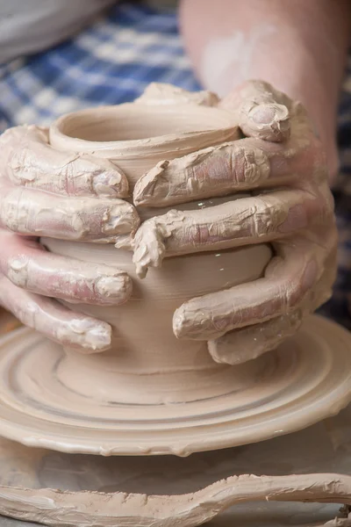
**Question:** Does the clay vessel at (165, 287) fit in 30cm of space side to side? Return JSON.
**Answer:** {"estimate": true}

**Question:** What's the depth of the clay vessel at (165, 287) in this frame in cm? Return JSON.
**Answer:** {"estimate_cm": 57.2}

